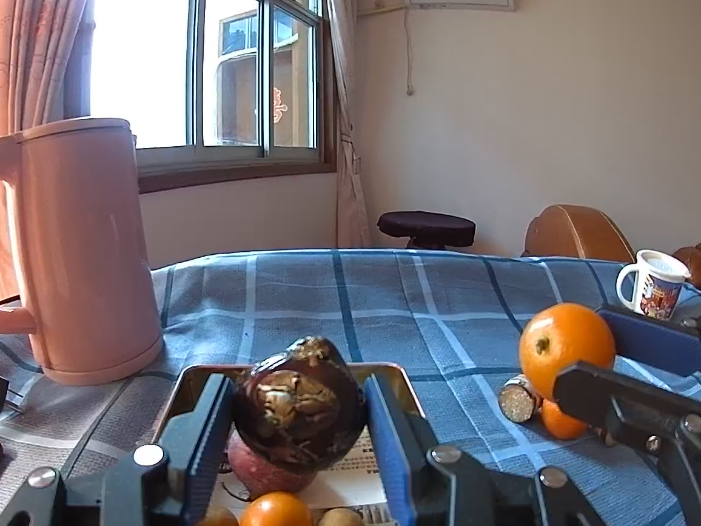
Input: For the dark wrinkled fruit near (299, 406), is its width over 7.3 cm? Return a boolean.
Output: False
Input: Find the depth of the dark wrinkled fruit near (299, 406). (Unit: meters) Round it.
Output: Maybe 0.10 m.
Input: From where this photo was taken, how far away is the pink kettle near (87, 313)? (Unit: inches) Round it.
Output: 11 in, roughly.
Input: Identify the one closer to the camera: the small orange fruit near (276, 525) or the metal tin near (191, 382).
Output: That's the small orange fruit.
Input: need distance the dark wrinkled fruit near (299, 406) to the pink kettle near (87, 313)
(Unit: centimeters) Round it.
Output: They're about 26 cm apart.
